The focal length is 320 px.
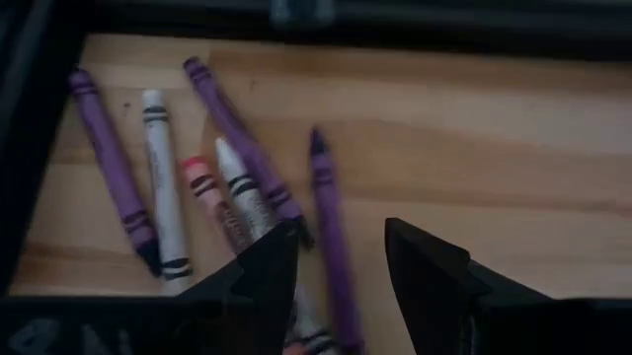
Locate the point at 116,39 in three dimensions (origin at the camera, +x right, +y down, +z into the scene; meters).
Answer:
(-0.092, -0.064, 0.144)

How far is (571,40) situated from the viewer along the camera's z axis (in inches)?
5.24

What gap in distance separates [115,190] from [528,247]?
0.530 feet

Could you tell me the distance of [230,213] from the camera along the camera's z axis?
0.123 m

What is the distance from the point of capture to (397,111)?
13.6cm

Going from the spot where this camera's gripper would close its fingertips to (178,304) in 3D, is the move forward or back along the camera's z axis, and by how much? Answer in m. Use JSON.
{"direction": "back", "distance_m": 0.075}

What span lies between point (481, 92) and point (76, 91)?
0.566 feet

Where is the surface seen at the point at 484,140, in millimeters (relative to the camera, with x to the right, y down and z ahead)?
(70, -17, 133)

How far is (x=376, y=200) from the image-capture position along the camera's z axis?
0.126 meters

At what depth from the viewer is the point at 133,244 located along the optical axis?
0.117 metres

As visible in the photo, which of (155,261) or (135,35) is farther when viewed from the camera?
(135,35)

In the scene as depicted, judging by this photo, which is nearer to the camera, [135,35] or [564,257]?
[564,257]

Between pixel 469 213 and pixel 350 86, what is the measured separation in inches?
2.84

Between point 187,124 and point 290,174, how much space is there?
0.049 metres

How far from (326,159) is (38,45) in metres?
0.122

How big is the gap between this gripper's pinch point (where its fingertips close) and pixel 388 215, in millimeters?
24

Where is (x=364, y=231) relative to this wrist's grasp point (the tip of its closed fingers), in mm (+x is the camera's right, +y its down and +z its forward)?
(8, 1, 14)

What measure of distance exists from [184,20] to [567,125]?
170 mm

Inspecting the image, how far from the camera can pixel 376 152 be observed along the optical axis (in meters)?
0.132

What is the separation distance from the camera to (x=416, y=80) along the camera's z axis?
0.461ft

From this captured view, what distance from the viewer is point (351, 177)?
0.129 metres

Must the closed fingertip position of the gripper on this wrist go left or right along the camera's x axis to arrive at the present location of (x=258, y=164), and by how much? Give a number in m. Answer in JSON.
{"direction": "left", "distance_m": 0.034}

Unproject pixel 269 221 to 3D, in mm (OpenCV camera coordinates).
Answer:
(-18, 15, 119)

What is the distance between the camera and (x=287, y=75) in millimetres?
141
